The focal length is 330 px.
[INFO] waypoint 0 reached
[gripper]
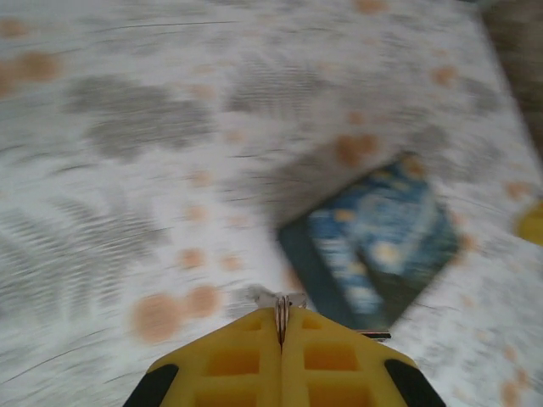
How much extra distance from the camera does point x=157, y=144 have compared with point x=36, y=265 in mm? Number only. 66
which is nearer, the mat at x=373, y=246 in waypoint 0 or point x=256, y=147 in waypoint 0 mat at x=373, y=246 in waypoint 0
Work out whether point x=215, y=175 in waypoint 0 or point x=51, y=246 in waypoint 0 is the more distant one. point x=215, y=175 in waypoint 0
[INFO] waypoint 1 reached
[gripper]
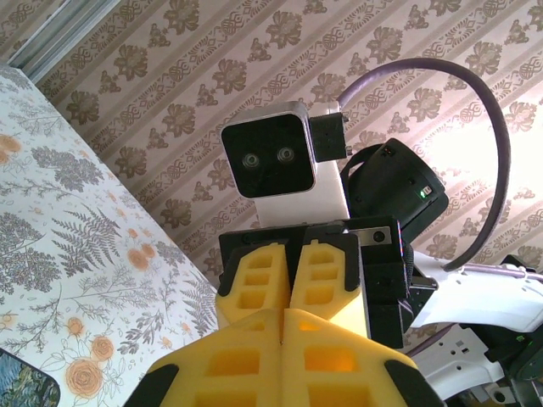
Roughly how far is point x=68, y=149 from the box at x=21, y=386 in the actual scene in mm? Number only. 448
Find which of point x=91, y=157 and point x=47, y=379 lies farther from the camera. point x=91, y=157
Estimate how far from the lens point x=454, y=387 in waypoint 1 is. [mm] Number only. 411
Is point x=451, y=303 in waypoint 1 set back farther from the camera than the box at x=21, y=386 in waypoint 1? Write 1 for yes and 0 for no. 1
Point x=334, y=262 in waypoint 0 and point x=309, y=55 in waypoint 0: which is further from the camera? point x=309, y=55 in waypoint 0
